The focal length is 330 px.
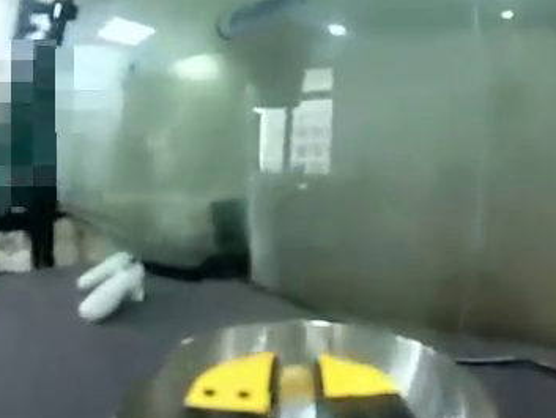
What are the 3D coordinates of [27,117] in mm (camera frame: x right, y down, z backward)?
(-633, -224, -632)

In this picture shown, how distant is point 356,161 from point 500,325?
32.4cm

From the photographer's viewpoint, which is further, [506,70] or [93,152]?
[93,152]

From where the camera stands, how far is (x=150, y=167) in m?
0.883

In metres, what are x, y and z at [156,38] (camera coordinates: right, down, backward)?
(-0.366, -0.501, -0.842)

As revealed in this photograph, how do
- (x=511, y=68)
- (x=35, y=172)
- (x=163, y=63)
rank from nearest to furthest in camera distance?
(x=511, y=68) < (x=35, y=172) < (x=163, y=63)

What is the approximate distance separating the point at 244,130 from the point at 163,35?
472 mm

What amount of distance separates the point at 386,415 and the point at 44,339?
0.430m

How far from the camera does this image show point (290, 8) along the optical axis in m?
0.533

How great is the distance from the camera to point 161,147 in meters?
0.840

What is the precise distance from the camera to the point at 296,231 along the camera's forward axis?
0.581m

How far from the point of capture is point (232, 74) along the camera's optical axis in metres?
0.642

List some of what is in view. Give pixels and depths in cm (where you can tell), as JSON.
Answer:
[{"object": "glass wall", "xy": [487, 169]}, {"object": "stainless steel bowl", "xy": [448, 393], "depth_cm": 15.3}]

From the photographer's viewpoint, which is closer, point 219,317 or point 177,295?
point 219,317

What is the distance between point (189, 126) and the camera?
2.463 ft

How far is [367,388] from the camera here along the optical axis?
0.268ft

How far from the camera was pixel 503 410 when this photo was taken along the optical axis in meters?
0.211

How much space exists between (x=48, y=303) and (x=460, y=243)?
62.9 cm
